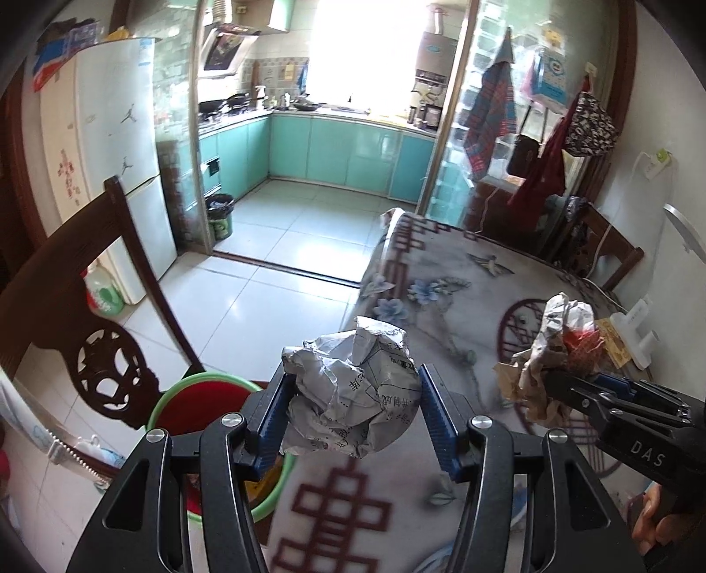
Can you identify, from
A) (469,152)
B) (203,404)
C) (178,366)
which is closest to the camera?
(203,404)

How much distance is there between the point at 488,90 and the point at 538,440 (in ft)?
3.81

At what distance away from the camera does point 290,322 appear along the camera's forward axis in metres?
1.35

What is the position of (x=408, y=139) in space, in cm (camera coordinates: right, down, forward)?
(49.4, -141.1, 210.1)

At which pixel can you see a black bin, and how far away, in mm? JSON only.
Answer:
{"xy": [219, 216], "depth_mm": 1642}

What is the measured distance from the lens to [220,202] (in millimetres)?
1709

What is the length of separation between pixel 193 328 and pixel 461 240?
127.5cm

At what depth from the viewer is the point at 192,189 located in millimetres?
1352

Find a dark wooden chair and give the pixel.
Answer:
(84,310)

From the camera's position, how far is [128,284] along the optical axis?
1.14 metres

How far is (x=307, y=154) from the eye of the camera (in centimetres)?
243.8

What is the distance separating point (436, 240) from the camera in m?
0.64

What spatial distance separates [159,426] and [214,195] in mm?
1827

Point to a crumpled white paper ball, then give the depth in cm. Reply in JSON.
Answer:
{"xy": [353, 392], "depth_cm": 10.0}

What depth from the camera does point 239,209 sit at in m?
2.13

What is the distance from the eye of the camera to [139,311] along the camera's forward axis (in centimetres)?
121.4

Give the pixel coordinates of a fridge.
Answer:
[123,173]

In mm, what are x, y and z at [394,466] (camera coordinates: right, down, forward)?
(47, 196, 268)

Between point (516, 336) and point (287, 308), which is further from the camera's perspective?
point (287, 308)

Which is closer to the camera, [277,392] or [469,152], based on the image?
[277,392]

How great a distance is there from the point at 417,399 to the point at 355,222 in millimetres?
2165
